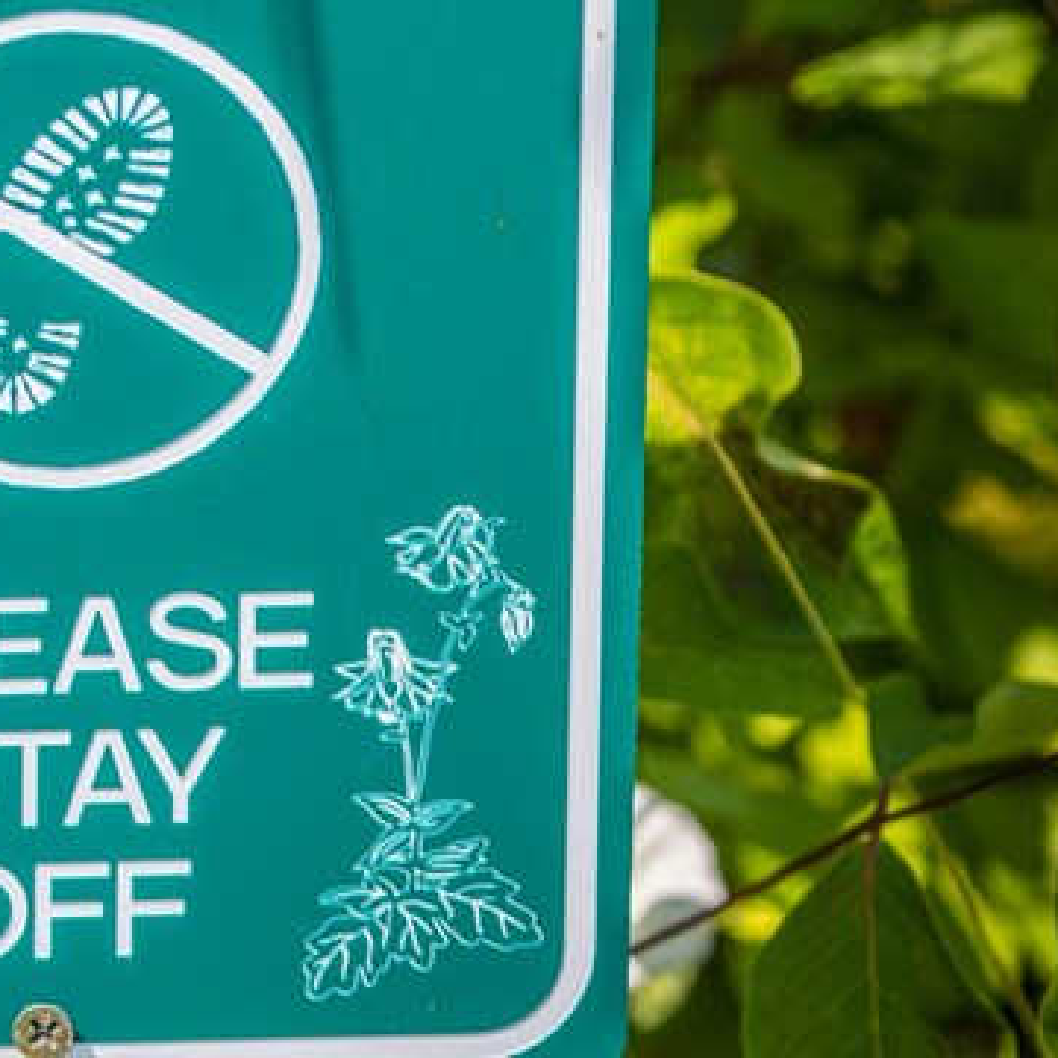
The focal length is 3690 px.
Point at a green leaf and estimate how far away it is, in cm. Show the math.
Position in the image: (747, 518)
Endpoints: (695, 277), (794, 712)
Size in pixels = sqrt((794 - 695)^2 + (712 - 277)^2) = 446 px
True size: about 9.0 cm
Distance = focal length * true size / size in pixels = 3690 * 9.0 / 446 = 74.5 cm
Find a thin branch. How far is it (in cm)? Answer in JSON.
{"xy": [891, 818], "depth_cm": 70.5}
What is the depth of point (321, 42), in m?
0.65
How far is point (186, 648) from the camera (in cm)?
65.4
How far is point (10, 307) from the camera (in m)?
0.65
